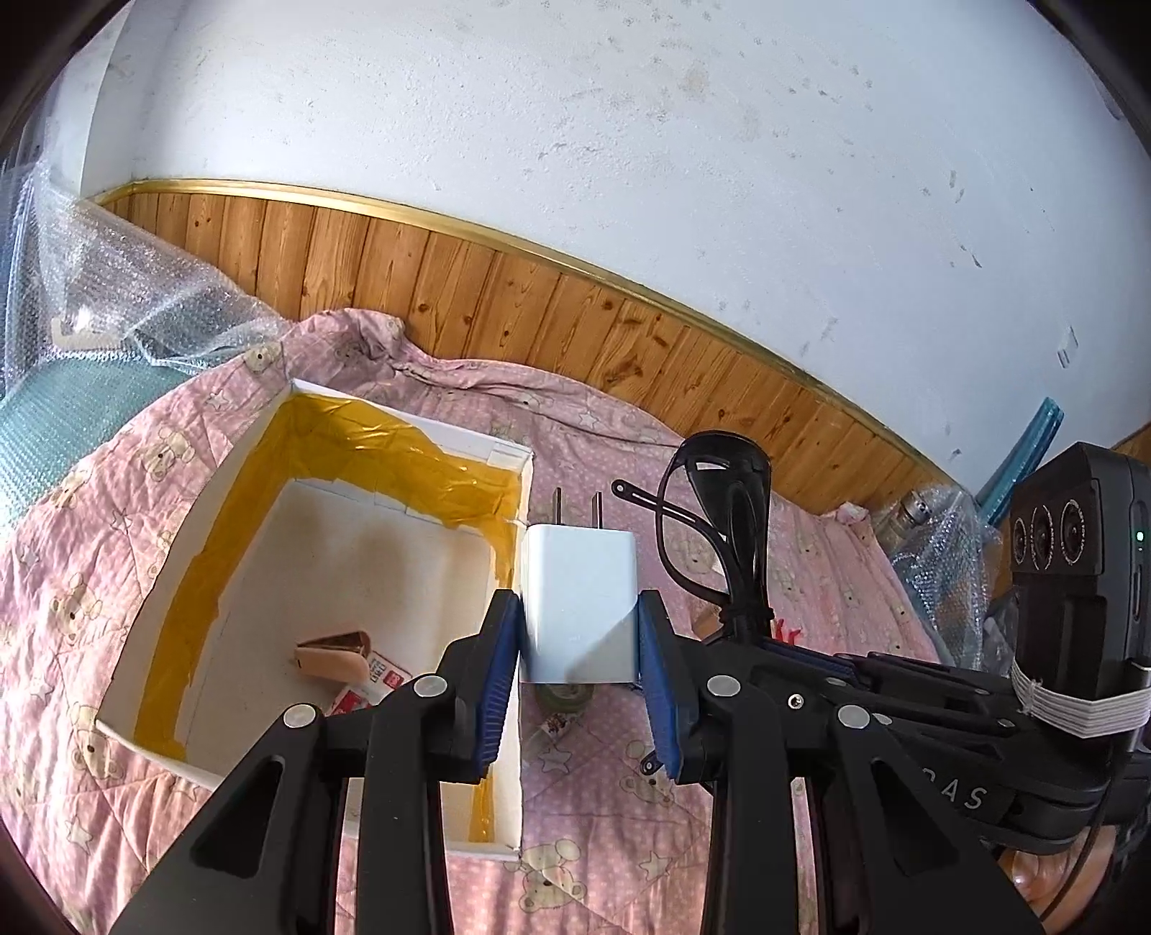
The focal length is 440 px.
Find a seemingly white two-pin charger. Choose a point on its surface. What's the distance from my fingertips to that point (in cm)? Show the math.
Where the fingertips would meet: pixel (574, 602), depth: about 13.1 cm
Seemingly white two-pin charger: pixel (577, 576), depth: about 11.3 cm
Ahead = object depth - fingertip depth = 11.3 - 13.1 = -1.8 cm
Right of the fingertips: about 0.1 cm
Down from the fingertips: about -1.2 cm
Total distance = sqrt(ahead^2 + right^2 + down^2) = sqrt((-1.8)^2 + 0.1^2 + (-1.2)^2) = 2.2 cm
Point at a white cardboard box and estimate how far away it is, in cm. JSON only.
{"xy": [337, 557], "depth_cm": 34.8}
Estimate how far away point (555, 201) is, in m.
0.470
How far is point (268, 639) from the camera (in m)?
0.264
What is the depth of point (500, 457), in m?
0.374
